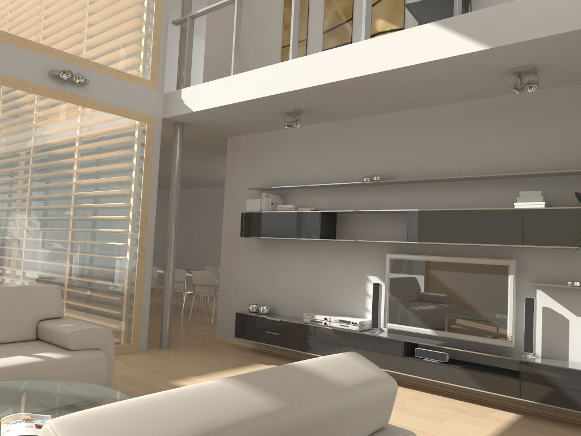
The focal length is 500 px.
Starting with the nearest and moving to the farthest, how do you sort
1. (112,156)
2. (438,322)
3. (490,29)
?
(490,29), (438,322), (112,156)

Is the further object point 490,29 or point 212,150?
point 212,150

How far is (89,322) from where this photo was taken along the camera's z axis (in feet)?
17.2

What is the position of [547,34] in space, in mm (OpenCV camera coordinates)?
(1671, -1194, 3274)

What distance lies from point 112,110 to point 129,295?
204 cm

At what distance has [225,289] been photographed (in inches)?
260

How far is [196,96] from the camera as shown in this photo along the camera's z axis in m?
5.56

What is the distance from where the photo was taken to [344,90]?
4.58m

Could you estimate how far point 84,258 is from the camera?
5205 mm

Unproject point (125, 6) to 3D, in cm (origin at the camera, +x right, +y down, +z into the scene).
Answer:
(-183, -234, 558)

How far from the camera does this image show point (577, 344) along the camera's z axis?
3981mm

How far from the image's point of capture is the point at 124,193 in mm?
5562

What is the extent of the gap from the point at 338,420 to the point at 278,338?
13.3 ft

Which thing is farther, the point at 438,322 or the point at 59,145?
the point at 59,145

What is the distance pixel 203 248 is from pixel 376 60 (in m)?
9.32

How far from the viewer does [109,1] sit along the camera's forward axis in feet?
17.8

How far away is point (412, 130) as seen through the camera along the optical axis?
5052 millimetres

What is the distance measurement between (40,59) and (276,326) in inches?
143

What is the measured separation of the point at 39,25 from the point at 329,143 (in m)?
3.16

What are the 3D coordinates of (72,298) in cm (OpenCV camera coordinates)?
(-221, 82, 511)

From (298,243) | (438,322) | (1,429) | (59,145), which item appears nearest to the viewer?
(1,429)

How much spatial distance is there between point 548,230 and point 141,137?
4.25 m

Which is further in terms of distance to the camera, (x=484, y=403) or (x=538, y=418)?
(x=484, y=403)
